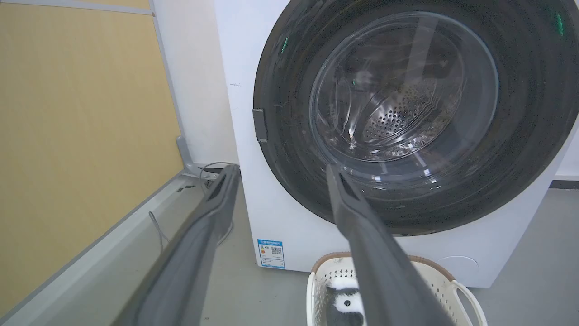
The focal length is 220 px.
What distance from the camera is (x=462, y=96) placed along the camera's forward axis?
39.9 cm

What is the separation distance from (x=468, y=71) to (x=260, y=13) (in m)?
0.358

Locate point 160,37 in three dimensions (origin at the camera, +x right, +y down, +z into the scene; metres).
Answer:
(-0.539, -0.502, 0.922)

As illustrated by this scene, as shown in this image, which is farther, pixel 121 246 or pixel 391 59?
pixel 121 246

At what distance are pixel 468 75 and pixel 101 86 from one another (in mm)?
977

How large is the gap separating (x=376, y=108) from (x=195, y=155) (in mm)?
1001

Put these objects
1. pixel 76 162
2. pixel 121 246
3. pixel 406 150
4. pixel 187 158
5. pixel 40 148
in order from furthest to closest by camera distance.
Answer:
pixel 187 158
pixel 121 246
pixel 76 162
pixel 40 148
pixel 406 150

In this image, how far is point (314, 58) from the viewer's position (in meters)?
0.373

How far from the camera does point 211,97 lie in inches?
40.03

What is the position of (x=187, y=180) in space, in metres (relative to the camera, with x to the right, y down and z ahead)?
(-0.531, 0.126, 1.175)

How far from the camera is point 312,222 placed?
0.525 m

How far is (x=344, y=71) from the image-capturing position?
395 millimetres

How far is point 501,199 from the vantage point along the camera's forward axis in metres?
0.375

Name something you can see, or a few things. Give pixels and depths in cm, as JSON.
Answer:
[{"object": "door", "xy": [406, 113], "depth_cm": 42.8}]

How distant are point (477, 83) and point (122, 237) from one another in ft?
3.720

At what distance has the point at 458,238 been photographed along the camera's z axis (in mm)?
475

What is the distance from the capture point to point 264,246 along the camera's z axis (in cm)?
59.7

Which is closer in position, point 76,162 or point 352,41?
point 352,41
